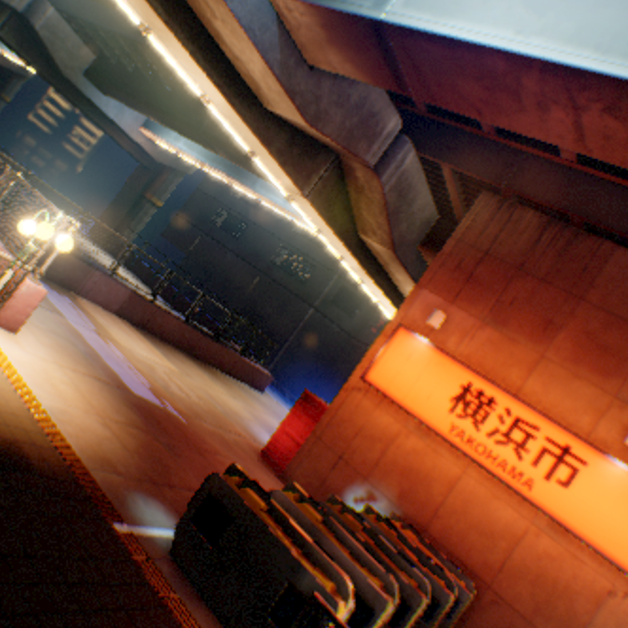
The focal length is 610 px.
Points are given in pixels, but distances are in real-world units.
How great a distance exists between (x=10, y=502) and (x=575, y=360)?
1186cm

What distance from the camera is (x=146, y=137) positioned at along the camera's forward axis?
36064 millimetres

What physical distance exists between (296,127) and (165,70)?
47.6ft

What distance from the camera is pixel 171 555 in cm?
742

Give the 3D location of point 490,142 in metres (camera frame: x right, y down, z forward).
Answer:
(4.58, -4.64, 16.51)

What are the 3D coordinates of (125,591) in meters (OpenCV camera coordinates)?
(-1.84, 2.59, 6.03)

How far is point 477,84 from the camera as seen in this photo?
935cm

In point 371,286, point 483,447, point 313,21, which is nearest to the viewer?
point 313,21

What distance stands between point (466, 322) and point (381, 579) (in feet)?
26.0

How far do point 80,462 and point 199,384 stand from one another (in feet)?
36.9

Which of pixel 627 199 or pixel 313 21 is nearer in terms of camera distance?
pixel 313 21

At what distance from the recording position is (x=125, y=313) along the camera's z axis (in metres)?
19.5

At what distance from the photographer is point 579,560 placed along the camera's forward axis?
43.1 ft

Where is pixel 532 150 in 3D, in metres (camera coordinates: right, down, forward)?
(4.58, -3.60, 13.50)

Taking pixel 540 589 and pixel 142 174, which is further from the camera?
pixel 142 174

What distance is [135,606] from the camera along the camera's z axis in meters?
5.94

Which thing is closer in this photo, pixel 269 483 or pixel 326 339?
pixel 269 483

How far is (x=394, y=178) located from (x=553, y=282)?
4.83 m

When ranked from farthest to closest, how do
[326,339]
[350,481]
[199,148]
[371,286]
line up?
1. [326,339]
2. [199,148]
3. [371,286]
4. [350,481]

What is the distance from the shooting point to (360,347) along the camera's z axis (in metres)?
44.3

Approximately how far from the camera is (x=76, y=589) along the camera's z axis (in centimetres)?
545

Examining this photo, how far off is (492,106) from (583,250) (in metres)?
6.23

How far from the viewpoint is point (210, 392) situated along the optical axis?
1913 cm
